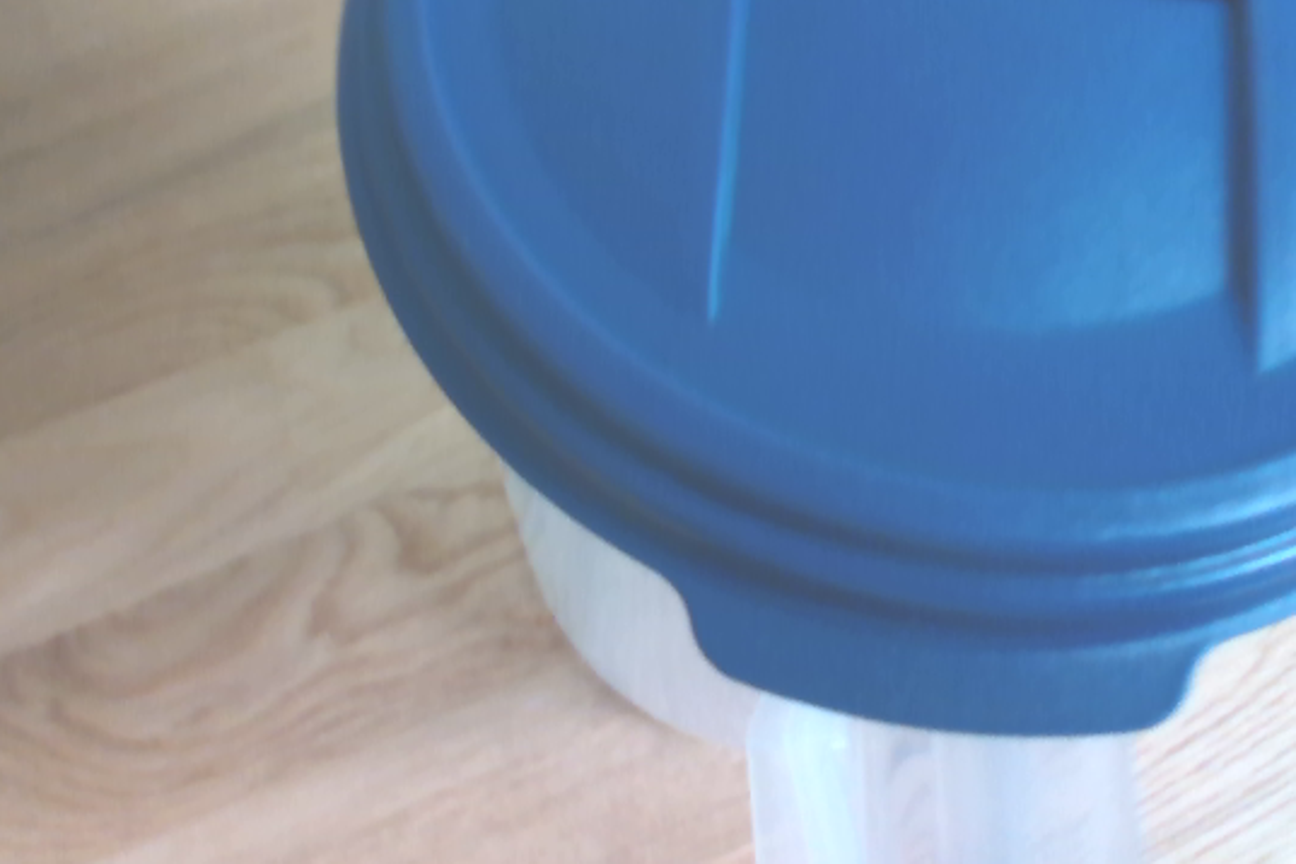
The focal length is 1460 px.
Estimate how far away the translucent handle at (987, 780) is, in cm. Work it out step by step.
Physical span ≈ 8.5 cm
Endpoints: (751, 780), (1133, 780)
Span in the image = 1133 - 751 = 382 px
Depth = focal length * physical span / span in the image = 1460 * 8.5 / 382 = 32.5 cm
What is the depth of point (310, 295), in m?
0.39
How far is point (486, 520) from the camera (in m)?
0.36
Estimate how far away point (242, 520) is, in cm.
36.0
